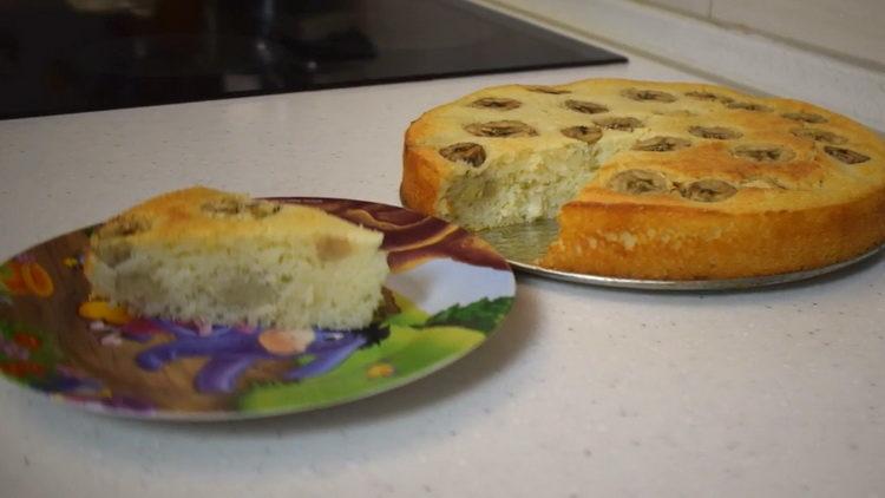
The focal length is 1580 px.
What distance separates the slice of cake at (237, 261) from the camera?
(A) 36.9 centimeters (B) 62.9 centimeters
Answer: (B) 62.9 centimeters
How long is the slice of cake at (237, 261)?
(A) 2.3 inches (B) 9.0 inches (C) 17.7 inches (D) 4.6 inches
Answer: (D) 4.6 inches
